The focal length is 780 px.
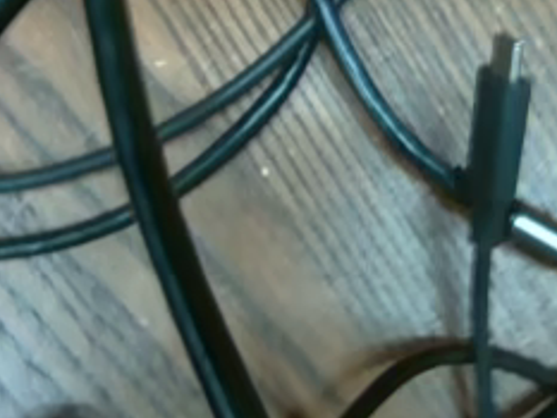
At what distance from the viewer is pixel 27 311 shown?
6.77 inches

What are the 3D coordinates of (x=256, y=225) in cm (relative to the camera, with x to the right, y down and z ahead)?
(-0.4, 0.3, 17.1)

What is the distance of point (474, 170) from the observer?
149 millimetres

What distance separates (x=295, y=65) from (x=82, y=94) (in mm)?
46

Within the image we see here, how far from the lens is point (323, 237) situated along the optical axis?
171 mm

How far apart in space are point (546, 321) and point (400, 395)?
3.7 cm

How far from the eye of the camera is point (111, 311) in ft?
0.564

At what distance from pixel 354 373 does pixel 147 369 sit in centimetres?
4.5

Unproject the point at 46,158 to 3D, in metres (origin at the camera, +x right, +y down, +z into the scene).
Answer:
(-0.049, -0.011, 0.171)

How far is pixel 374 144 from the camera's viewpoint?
171mm

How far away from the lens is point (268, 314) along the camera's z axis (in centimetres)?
17.1

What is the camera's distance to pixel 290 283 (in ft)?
0.562

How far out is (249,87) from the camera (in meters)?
0.169

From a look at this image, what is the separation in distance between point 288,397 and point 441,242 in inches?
1.87

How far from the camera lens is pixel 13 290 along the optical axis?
172 mm

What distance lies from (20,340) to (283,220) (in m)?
0.061

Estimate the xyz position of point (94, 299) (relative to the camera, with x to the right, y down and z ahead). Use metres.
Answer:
(-0.039, 0.019, 0.172)

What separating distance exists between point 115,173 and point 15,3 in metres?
0.094
